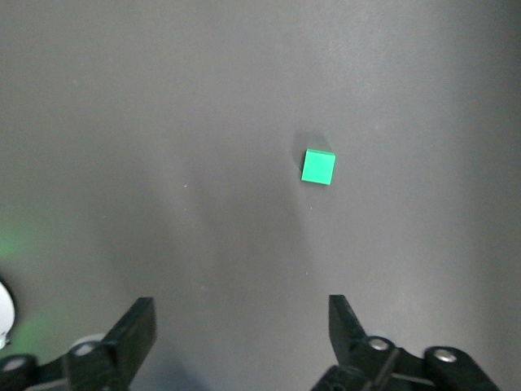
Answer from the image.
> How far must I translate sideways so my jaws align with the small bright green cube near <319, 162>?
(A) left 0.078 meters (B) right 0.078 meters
(B) right 0.078 meters
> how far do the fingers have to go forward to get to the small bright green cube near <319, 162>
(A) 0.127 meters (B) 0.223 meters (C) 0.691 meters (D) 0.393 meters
(B) 0.223 meters
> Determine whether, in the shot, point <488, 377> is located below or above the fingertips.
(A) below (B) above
(A) below
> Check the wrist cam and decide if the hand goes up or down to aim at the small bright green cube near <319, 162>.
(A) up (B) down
(A) up
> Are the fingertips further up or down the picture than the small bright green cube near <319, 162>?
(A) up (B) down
(B) down
